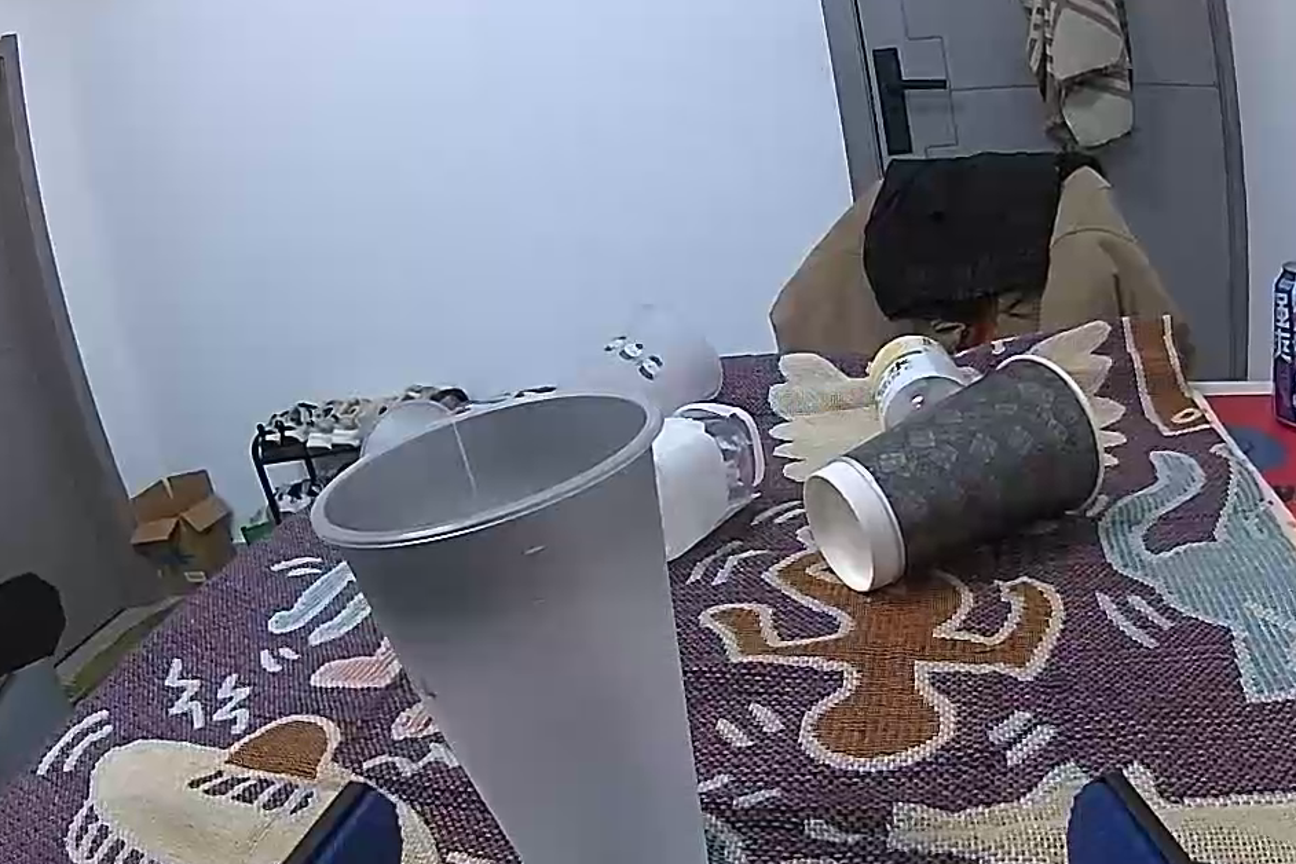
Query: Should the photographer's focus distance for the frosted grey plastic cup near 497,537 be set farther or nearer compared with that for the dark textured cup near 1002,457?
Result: nearer
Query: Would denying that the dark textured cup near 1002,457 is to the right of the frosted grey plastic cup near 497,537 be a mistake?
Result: yes
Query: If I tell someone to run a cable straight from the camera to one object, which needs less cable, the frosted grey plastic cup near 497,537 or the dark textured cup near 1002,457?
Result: the frosted grey plastic cup
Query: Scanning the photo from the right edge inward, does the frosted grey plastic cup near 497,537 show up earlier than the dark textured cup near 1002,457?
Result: no
